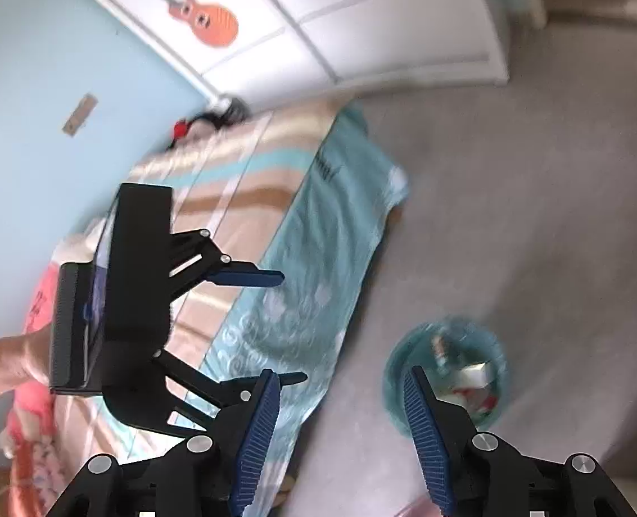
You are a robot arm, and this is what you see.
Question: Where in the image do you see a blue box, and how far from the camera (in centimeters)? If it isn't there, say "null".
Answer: null

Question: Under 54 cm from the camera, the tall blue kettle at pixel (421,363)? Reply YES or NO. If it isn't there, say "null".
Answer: null

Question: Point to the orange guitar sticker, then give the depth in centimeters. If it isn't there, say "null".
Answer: (201,11), 135.6 cm

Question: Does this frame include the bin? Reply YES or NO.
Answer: YES.

